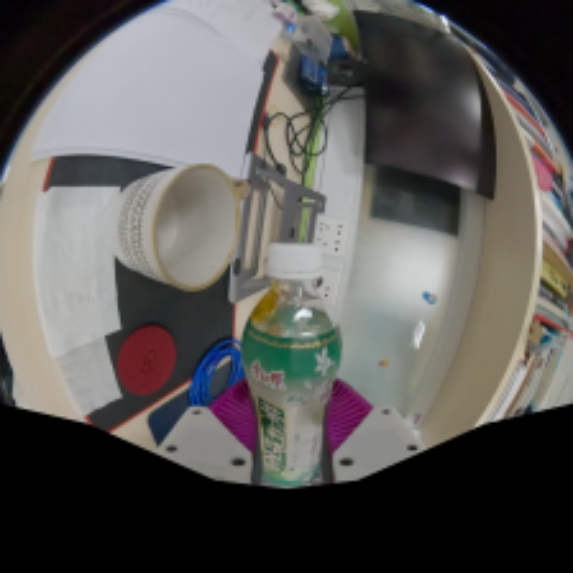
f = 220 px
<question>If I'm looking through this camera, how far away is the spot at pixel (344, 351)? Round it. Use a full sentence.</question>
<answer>The camera is separated from the spot at pixel (344, 351) by 55 cm.</answer>
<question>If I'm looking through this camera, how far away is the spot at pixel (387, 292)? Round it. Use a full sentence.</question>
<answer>The camera is separated from the spot at pixel (387, 292) by 49 cm.</answer>
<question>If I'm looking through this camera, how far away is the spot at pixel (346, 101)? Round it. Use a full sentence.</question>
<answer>The camera is separated from the spot at pixel (346, 101) by 41 cm.</answer>
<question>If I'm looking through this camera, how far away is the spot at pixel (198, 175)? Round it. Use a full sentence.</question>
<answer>The camera is separated from the spot at pixel (198, 175) by 14 cm.</answer>
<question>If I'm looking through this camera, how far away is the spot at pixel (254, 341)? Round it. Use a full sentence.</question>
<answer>The camera is separated from the spot at pixel (254, 341) by 10 cm.</answer>
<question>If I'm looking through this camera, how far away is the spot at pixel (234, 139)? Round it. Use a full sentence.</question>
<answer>The camera is separated from the spot at pixel (234, 139) by 24 cm.</answer>
